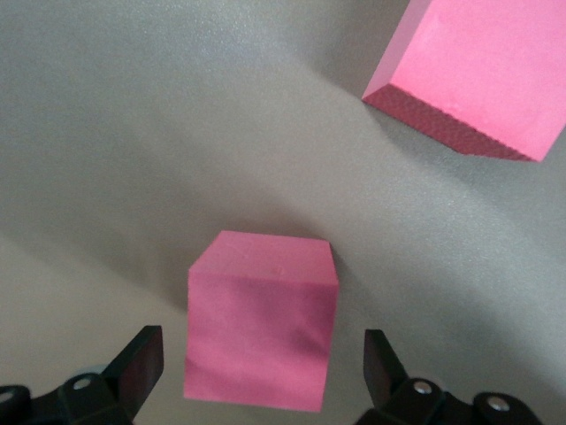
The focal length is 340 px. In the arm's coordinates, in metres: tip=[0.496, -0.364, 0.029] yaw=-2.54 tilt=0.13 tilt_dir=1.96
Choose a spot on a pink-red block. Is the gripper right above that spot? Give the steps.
Pink-red block: pixel (262, 320)
Going straight down, the gripper lands at: (264, 346)
Offset right in the image ~ 0.001 m
Offset up in the image ~ 0.027 m
Image right, in the arm's axes = (cos(yaw), sin(yaw)) = (cos(-2.54), sin(-2.54)) = (-0.824, -0.566)
Image up, in the arm's axes = (-sin(yaw), cos(yaw)) = (0.566, -0.824)
Move = offset right * image right + offset up * image up = 0.001 * (-0.824, -0.566) + 0.027 * (0.566, -0.824) = (0.014, -0.023) m
New position = tip + move = (0.496, -0.364) + (0.014, -0.023) = (0.510, -0.387) m
Length of the move = sqrt(0.014**2 + (-0.023)**2) = 0.027 m
Lined up (within 0.02 m)? 0.027 >= 0.02, so no
